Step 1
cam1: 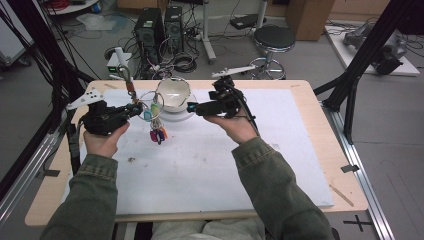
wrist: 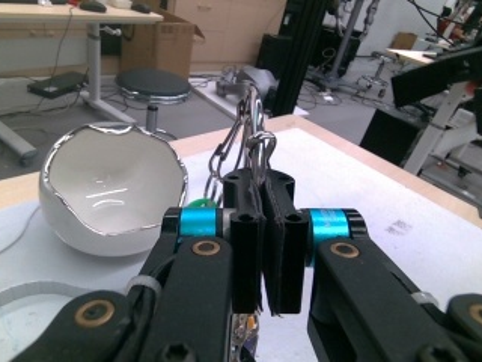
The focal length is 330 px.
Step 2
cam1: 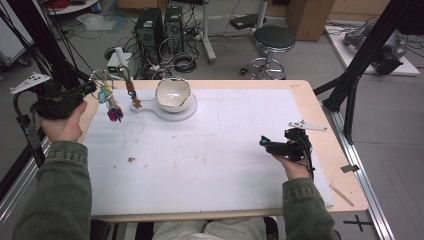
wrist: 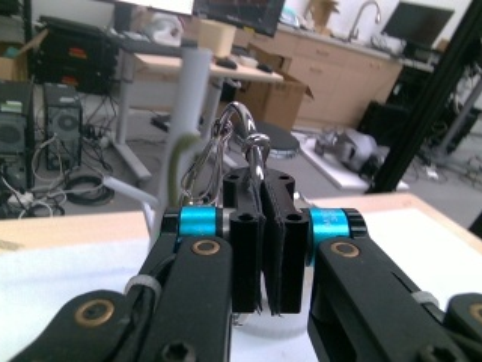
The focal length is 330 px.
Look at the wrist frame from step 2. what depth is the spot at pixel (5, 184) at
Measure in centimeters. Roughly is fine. It's about 129 cm away.
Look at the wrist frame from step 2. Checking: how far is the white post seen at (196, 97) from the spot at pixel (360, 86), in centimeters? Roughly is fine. ~340 cm
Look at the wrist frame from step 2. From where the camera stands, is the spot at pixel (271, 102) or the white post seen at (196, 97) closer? Pretty sure it's the white post seen at (196, 97).
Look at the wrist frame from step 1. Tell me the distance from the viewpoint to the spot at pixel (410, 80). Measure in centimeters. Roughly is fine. 24 cm.
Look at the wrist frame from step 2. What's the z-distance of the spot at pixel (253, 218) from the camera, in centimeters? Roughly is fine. 8 cm from the camera.
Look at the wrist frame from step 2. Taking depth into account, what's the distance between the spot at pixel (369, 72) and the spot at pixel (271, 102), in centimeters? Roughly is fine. Straight line: 147 cm.
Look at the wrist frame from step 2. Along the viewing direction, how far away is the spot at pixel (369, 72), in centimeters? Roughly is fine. 325 cm from the camera.
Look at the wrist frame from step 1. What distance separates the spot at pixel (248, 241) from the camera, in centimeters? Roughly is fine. Maybe 8 cm.
